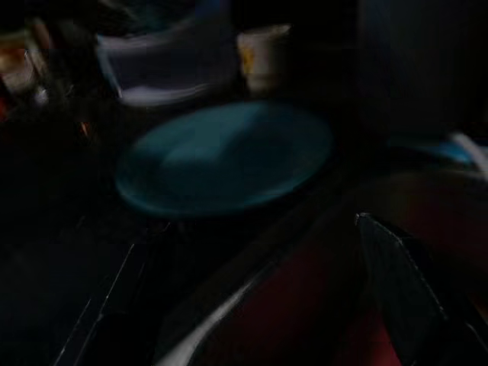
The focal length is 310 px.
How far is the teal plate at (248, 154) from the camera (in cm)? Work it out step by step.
Actual span ≈ 20.9 cm
Opposite edges: (115, 181), (332, 138)
Apparent span = √((332 − 115)² + (181 − 138)²) = 221 px
Depth = focal length × actual span ÷ apparent span = 310 × 20.9 ÷ 221 = 29.3 cm
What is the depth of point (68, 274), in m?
0.23
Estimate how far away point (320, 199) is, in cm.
24.3
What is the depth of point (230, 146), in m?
0.34
